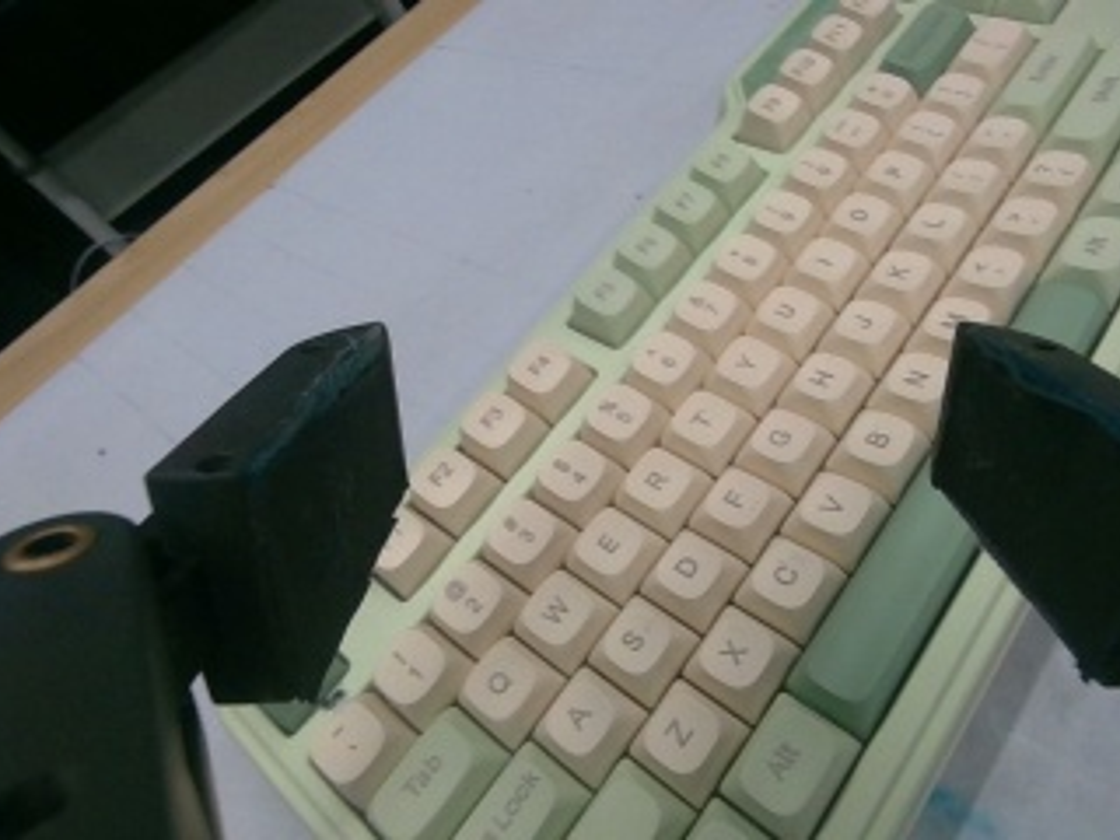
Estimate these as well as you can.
**Need depth of the keycap located at <712, 526> from the camera.**
~17.0 cm

**Determine whether the keycap located at <712, 526> is wider than 3.1 cm. Return a boolean.**
False

